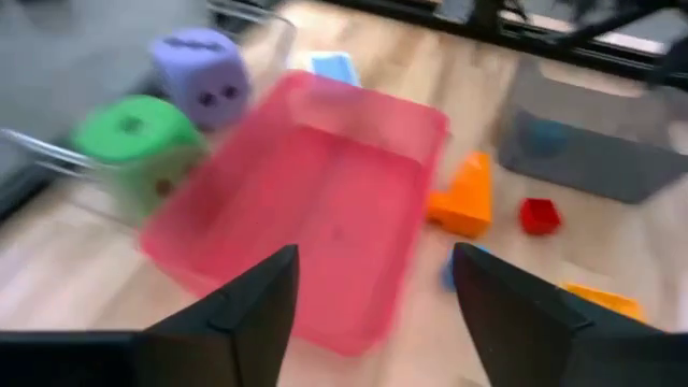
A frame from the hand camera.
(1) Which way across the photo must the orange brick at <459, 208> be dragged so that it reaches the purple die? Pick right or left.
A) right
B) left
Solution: B
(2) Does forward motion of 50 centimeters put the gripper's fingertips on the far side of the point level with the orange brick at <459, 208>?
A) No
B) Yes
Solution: B
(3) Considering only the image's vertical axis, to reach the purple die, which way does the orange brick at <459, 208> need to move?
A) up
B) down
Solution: A
